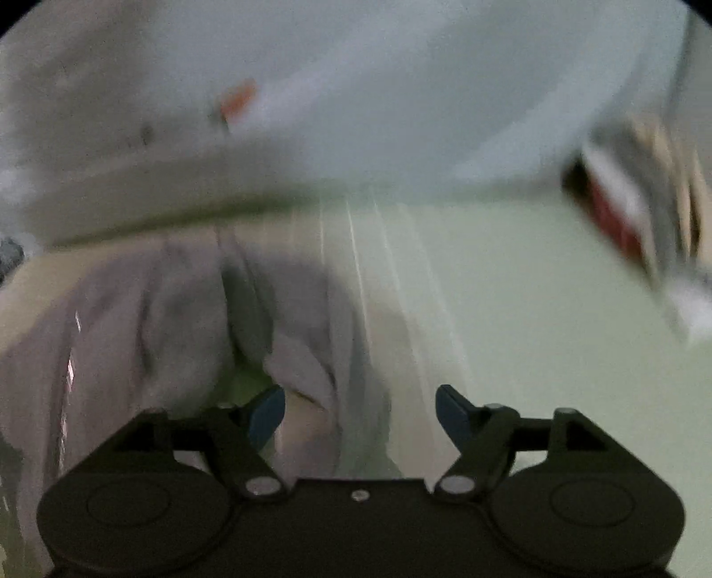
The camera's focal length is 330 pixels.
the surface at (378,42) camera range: 24.0 cm.
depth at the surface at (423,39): 23.7 cm.
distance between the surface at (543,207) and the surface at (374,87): 35.1 cm.
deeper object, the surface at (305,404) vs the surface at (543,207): The surface at (543,207).
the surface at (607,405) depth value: 23.4 cm.
